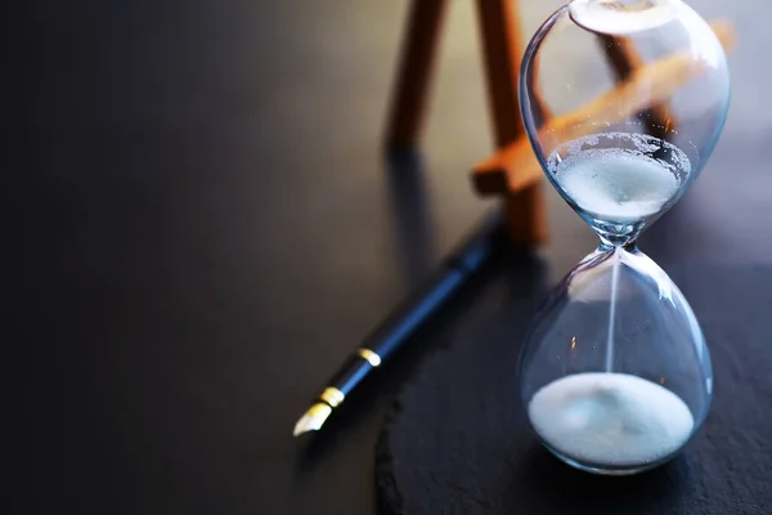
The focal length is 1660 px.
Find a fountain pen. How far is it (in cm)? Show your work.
Position in the image: (403, 323)
Edge pixels: (295, 434), (501, 218)
Apparent span = √((501 - 295)² + (434 - 218)²) = 298 px
Actual span ≈ 10.8 cm
Depth = focal length · actual span / apparent span = 1660 · 10.8 / 298 = 60.2 cm
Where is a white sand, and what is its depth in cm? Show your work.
Position in the image: (610, 419)
Edge pixels: (528, 411), (692, 428)
Apparent span = √((692 - 528)² + (428 - 411)²) = 165 px
Actual span ≈ 5.2 cm
Depth = focal length · actual span / apparent span = 1660 · 5.2 / 165 = 52.3 cm
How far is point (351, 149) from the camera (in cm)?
74.0
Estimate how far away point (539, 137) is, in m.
0.48
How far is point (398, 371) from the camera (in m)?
0.58
